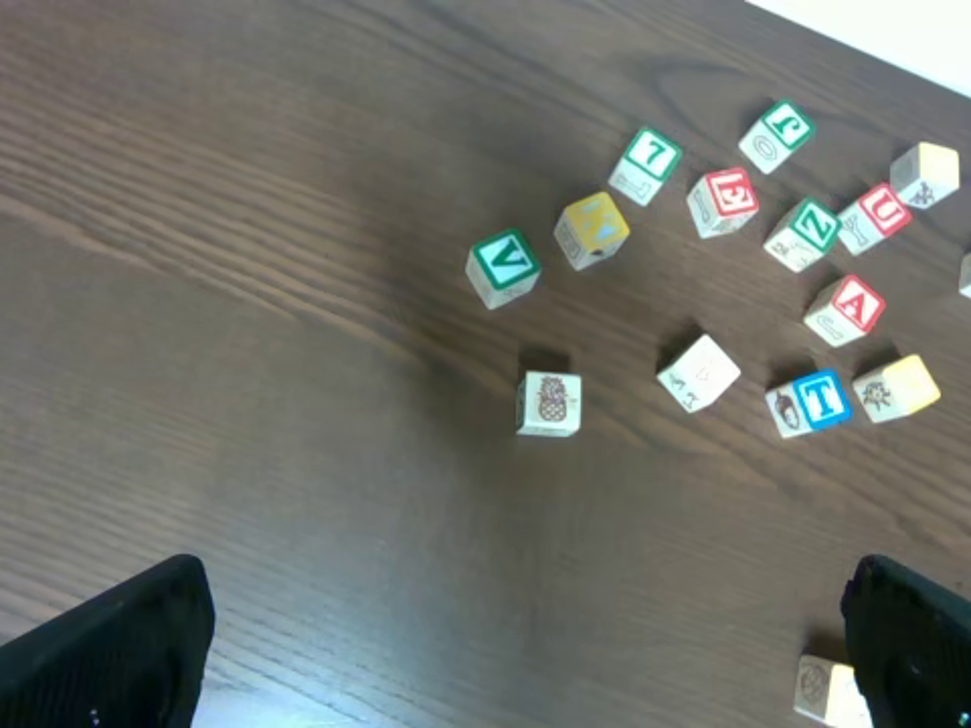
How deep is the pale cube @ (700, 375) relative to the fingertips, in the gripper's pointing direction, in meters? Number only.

0.260

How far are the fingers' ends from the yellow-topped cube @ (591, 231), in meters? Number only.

0.311

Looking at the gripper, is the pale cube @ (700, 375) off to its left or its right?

right

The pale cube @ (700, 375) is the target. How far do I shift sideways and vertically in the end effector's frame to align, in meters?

right by 0.100, down by 0.096

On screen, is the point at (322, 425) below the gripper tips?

no

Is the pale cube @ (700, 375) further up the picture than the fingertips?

yes

